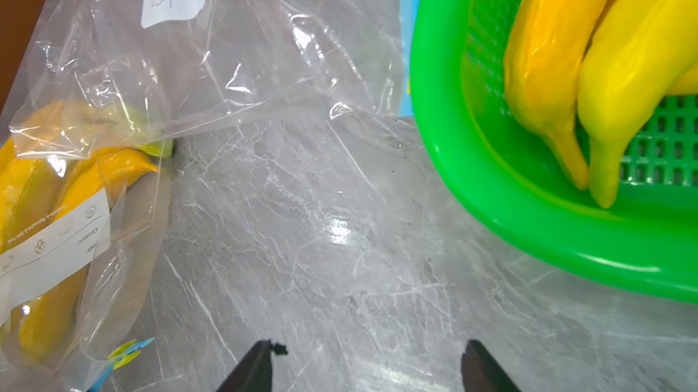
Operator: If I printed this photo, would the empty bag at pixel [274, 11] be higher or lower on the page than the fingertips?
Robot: Higher.
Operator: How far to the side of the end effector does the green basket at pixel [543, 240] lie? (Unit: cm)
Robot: Right: 5 centimeters.
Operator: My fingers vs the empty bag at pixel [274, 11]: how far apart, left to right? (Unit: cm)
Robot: Left: 9 centimeters.
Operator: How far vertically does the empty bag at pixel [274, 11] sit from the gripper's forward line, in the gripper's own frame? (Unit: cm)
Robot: Up: 7 centimeters.
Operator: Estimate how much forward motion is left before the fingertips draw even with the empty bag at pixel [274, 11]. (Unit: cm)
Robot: 27 centimeters.
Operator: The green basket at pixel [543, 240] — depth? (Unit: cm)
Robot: 9 centimeters.
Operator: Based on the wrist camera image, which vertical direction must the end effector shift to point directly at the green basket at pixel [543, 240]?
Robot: Up.
